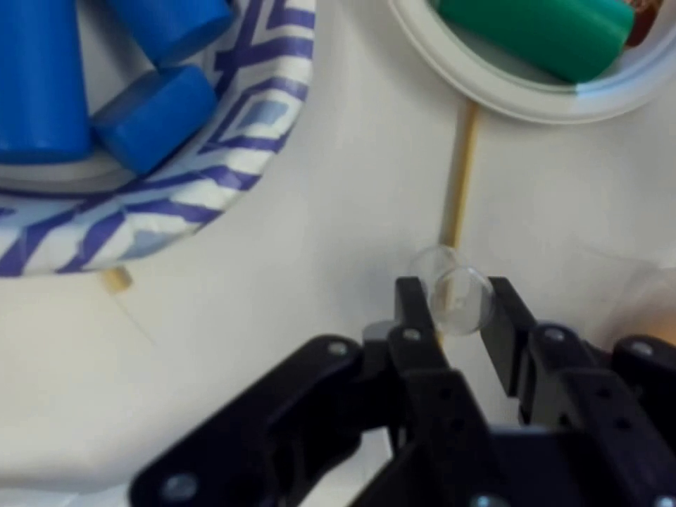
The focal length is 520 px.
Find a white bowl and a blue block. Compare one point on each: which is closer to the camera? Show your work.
White bowl: pixel (514, 89), depth: about 18.9 cm
Blue block: pixel (164, 108), depth: about 14.4 cm
Comparison: 14.4 < 18.9
Answer: blue block
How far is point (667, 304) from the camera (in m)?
0.236
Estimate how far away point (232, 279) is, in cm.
19.2
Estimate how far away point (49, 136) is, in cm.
12.9
